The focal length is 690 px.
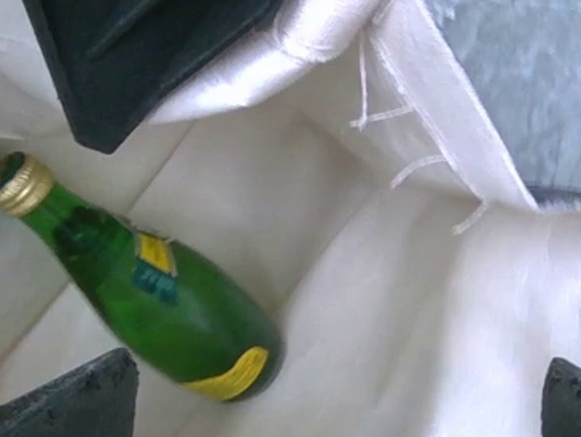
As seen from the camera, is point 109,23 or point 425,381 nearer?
point 109,23

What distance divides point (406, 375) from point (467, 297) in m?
0.068

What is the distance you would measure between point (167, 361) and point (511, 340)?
0.184 metres

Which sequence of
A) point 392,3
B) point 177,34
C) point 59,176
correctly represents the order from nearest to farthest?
point 392,3, point 177,34, point 59,176

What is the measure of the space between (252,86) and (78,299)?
274mm

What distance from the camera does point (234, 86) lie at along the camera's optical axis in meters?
0.205

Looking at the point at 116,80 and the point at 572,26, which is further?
the point at 572,26

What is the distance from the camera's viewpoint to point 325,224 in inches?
18.87

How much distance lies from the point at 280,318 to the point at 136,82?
0.900 ft

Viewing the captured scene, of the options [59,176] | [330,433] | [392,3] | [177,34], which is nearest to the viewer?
[392,3]

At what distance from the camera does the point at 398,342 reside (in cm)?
40.1

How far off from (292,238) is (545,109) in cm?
20.2

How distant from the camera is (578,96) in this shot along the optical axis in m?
0.480

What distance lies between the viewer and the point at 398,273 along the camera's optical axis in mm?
447

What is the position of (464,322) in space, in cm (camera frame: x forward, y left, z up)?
(32.9, -8.6, -5.1)

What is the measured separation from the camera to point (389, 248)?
46.0 cm

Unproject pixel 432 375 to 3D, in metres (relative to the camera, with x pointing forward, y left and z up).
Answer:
(0.348, -0.074, -0.082)

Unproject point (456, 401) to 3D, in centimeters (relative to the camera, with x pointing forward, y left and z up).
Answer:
(32.5, -8.2, -9.0)

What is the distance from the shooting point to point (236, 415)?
0.433 m

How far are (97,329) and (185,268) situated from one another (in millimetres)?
108

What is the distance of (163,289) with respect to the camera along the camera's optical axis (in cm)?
35.9

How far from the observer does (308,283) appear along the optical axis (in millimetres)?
462
